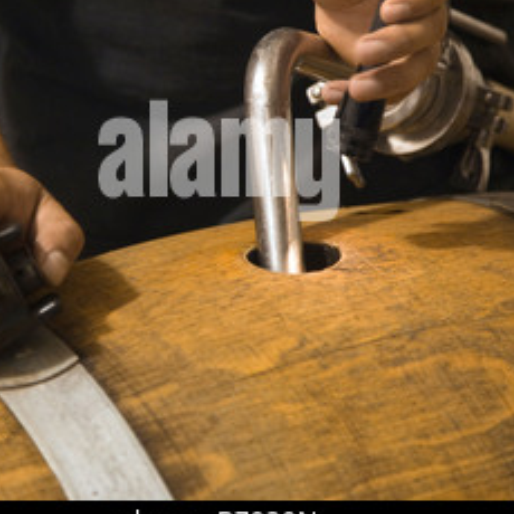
Measure the width of the stainless steel pipe from the image. No need to be exact. Answer: Roughly 22 mm.
In the actual world, the barrel bung hole at <311, 255> is how far from the stainless steel pipe at <275, 144>? No need to be exact. Answer: Roughly 82 mm.
How long is the barrel bung hole in actual size? No need to be exact. Answer: Roughly 52 mm.
I'd like the distance from the camera to the barrel bung hole. No need to be exact. Answer: Roughly 852 mm.
